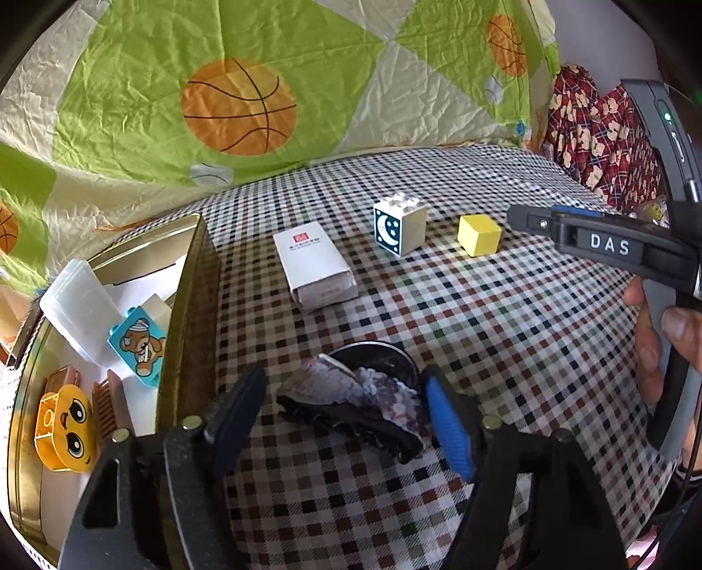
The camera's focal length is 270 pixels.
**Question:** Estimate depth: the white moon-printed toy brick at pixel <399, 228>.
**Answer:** 7.7 inches

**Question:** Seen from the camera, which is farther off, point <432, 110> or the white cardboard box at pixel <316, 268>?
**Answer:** point <432, 110>

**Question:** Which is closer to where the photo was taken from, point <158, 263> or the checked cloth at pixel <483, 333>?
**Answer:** the checked cloth at pixel <483, 333>

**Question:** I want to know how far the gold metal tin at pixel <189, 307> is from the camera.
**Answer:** 5.5 inches

